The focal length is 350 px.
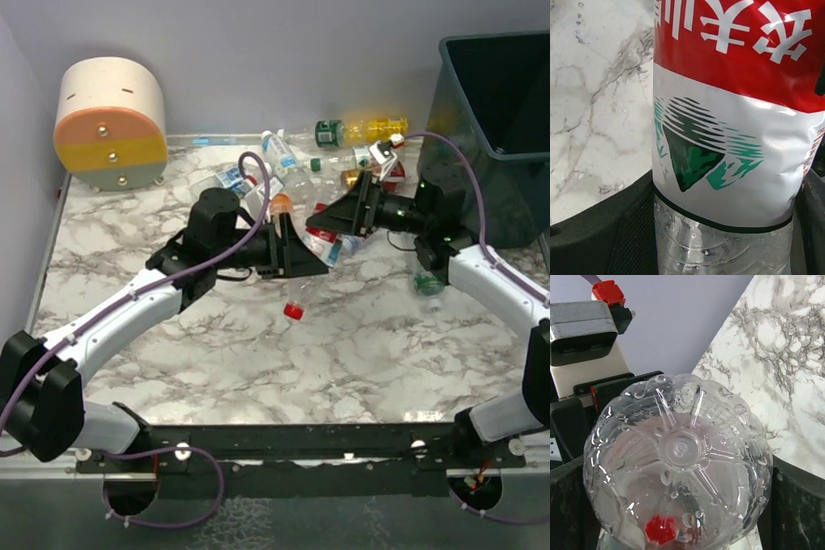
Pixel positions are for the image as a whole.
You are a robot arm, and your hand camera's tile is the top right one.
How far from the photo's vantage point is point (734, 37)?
77 millimetres

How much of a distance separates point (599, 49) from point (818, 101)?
327 millimetres

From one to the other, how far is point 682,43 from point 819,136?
0.146 ft

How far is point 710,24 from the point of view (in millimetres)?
78

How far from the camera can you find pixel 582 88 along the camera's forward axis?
361 mm

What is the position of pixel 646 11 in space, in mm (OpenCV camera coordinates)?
(-46, -149, 424)

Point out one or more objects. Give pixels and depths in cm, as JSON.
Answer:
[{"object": "red label", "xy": [740, 44], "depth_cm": 7.7}]

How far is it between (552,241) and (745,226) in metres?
0.051

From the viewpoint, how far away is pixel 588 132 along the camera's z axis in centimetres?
36.3

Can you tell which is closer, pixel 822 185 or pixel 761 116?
pixel 761 116

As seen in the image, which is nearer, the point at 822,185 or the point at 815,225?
the point at 815,225

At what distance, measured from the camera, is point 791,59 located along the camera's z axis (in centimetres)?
7.8

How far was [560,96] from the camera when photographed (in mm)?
345

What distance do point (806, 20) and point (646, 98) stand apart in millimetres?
349

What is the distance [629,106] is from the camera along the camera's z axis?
0.399 metres

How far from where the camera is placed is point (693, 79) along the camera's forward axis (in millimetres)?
86

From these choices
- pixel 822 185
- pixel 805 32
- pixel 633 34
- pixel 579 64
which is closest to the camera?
pixel 805 32

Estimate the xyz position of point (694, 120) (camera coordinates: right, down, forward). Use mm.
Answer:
(2, -4, 89)
